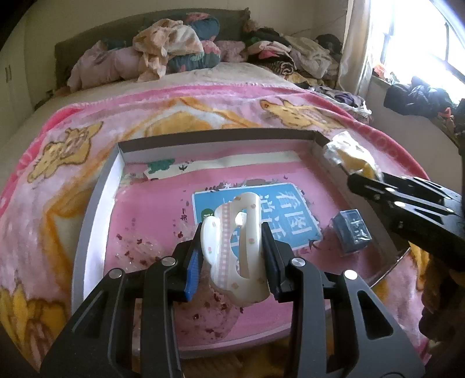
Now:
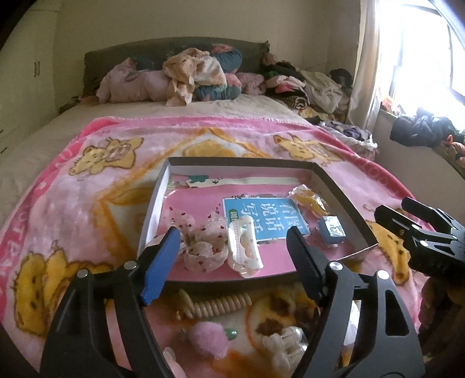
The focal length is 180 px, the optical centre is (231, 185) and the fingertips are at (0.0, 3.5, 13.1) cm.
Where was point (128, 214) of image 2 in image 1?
[75, 230]
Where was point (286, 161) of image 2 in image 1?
[279, 130]
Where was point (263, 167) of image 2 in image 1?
[248, 140]
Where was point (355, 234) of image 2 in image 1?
[382, 236]
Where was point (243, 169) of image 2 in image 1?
[221, 145]
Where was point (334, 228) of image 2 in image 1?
[356, 229]
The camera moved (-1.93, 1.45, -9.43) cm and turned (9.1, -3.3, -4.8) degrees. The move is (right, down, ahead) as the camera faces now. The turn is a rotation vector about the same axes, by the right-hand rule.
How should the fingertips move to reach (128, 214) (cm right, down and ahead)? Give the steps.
Same point in image 1: (75, 230)
Lens distortion: too large to triangulate
Depth ~ 23.6 cm
Right of the camera ~ -15.5 cm
Down from the camera ~ 4.4 cm
Offset = (right, down, depth) - fingertips = (-15.5, 4.4, 23.6) - (0.0, 3.5, 13.1) = (-15.5, 0.9, 10.5) cm
Would closing now pinch that exact spot? no
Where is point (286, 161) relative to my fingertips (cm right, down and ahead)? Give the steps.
Same point in image 1: (279, 130)
Lens distortion: small
Corrected for the turn = (279, 130) rotated by (-9.1, 3.3, 4.8) degrees = (292, 164)
Shift in x = 292 - 286 = 6 px, too small to triangulate
Depth ~ 35.0 cm
Right of the camera ~ 11.1 cm
Down from the camera ~ -4.8 cm
Offset = (right, down, depth) - fingertips = (11.1, -4.8, 35.0) - (0.0, 3.5, 13.1) = (11.1, -8.3, 21.9) cm
Would closing now pinch that exact spot? no
